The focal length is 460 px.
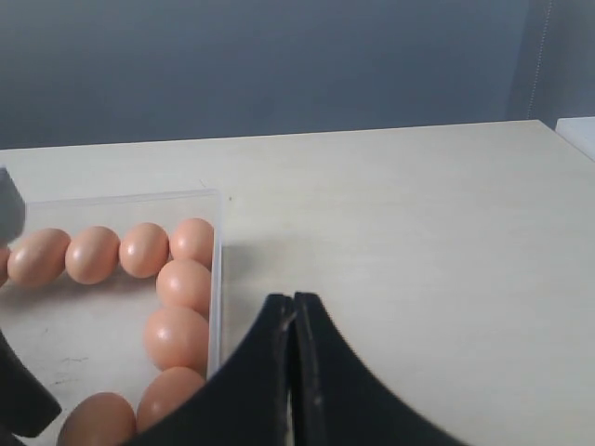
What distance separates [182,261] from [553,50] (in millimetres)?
755

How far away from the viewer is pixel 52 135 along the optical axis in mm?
926

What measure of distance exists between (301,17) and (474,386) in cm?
70.6

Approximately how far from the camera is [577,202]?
1.466 ft

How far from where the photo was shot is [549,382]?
0.926 feet

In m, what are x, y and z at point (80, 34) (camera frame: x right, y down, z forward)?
(-0.380, -0.299, 0.814)

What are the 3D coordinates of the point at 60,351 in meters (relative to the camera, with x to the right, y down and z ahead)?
(-0.162, 0.101, 0.319)

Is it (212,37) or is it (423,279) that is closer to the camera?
(423,279)

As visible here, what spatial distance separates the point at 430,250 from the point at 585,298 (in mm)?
115

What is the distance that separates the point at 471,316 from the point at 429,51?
0.657m

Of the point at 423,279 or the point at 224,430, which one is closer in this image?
the point at 224,430

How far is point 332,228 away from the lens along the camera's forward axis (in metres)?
0.429

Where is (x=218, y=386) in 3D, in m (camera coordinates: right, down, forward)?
(-0.013, 0.029, 0.074)

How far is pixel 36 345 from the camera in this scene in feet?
1.066

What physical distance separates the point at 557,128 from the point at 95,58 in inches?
30.07

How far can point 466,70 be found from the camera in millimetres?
881

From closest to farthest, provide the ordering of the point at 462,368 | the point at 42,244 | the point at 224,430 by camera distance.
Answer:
the point at 224,430 → the point at 462,368 → the point at 42,244

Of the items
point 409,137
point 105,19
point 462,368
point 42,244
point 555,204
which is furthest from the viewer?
point 105,19

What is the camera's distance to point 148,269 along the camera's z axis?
0.356 m

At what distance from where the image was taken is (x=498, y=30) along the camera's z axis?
2.755 ft

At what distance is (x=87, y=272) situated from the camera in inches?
13.82

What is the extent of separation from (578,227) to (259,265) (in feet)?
0.935

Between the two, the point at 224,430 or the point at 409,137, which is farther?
the point at 409,137
